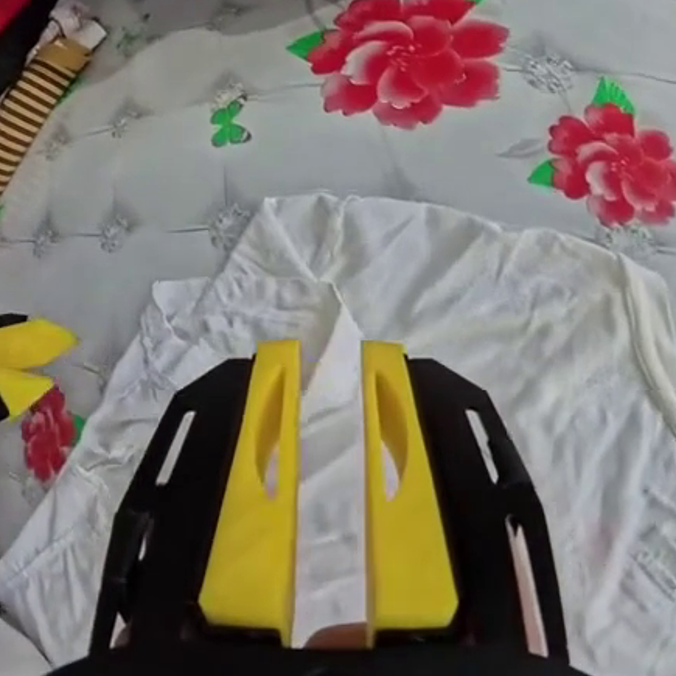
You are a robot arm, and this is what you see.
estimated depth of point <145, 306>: 12.8 in.
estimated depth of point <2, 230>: 17.6 in.
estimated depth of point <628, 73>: 8.9 in.
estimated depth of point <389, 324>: 9.5 in.
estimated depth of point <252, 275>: 11.3 in.
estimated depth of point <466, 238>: 9.2 in.
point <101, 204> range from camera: 14.7 in.
